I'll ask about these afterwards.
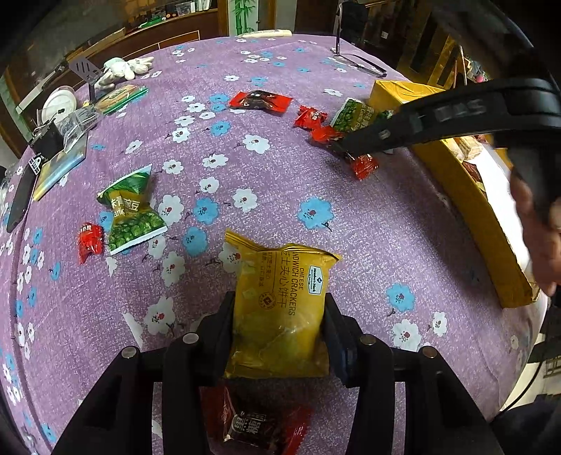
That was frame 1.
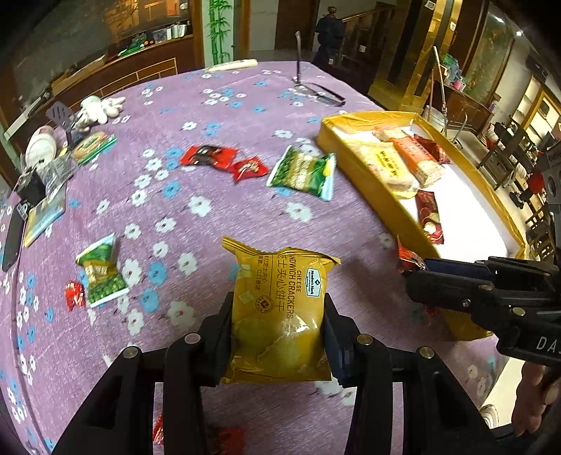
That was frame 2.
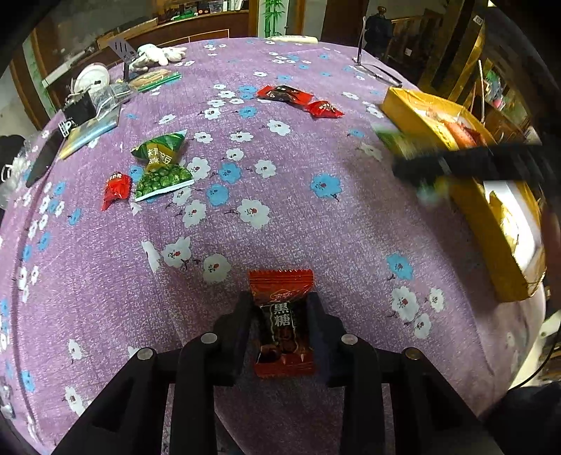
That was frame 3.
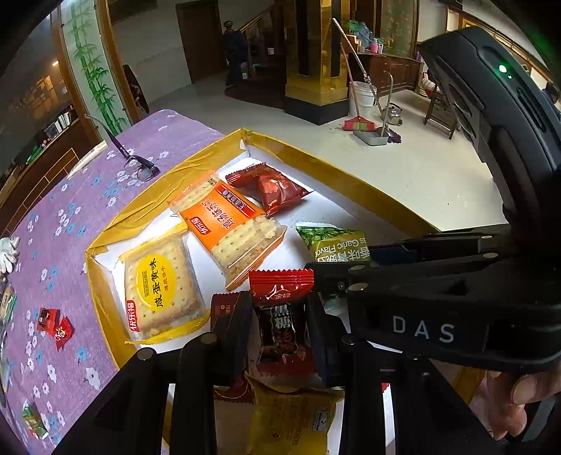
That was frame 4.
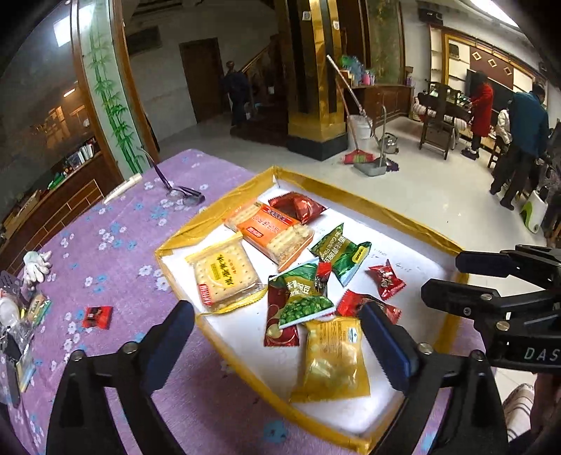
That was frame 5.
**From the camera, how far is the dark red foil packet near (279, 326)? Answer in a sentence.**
The dark red foil packet near (279, 326) appears at a camera distance of 18.8 cm.

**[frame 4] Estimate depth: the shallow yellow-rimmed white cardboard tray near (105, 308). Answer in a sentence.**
The camera sees the shallow yellow-rimmed white cardboard tray near (105, 308) at a depth of 13.6 cm.

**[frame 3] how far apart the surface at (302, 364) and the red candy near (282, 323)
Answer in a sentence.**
Between the surface at (302, 364) and the red candy near (282, 323), the distance is 2.5 cm.

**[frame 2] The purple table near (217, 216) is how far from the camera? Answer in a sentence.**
The camera sees the purple table near (217, 216) at a depth of 20.4 cm.

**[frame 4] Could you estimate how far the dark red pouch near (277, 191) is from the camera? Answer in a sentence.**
Relative to the camera, the dark red pouch near (277, 191) sits at a depth of 18.1 cm.

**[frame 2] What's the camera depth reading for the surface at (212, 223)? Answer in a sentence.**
In camera coordinates, the surface at (212, 223) has a depth of 20.0 cm.

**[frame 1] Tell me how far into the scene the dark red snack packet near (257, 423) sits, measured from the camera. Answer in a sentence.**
Measured from the camera, the dark red snack packet near (257, 423) is 8.4 cm away.

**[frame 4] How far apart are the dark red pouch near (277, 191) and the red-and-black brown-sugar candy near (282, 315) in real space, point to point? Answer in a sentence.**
Taking depth into account, the dark red pouch near (277, 191) and the red-and-black brown-sugar candy near (282, 315) are 10.9 cm apart.

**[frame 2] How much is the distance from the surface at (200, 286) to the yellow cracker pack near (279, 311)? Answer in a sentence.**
The direct distance between the surface at (200, 286) and the yellow cracker pack near (279, 311) works out to 9.9 cm.

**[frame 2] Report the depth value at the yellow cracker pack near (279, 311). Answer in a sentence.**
Along the camera's viewing axis, the yellow cracker pack near (279, 311) is 9.5 cm out.

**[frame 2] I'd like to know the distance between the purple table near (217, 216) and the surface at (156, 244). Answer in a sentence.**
distance from the purple table near (217, 216) to the surface at (156, 244) is roughly 6.7 cm

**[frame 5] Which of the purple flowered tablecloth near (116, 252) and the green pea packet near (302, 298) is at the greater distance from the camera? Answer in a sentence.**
Between the green pea packet near (302, 298) and the purple flowered tablecloth near (116, 252), the one that lies farther from the camera is the purple flowered tablecloth.

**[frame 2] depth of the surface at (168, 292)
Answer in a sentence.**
Measured from the camera, the surface at (168, 292) is 16.3 cm away.

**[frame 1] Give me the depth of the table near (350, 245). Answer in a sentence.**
The table near (350, 245) has a depth from the camera of 14.5 cm.

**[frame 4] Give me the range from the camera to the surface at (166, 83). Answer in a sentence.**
The surface at (166, 83) appears at a camera distance of 296.7 cm.

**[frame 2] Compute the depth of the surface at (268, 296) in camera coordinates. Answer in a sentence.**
Looking through the camera, the surface at (268, 296) is about 9.7 cm away.

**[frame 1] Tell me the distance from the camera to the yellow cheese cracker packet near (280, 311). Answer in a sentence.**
The z-distance from the camera to the yellow cheese cracker packet near (280, 311) is 9.4 cm.

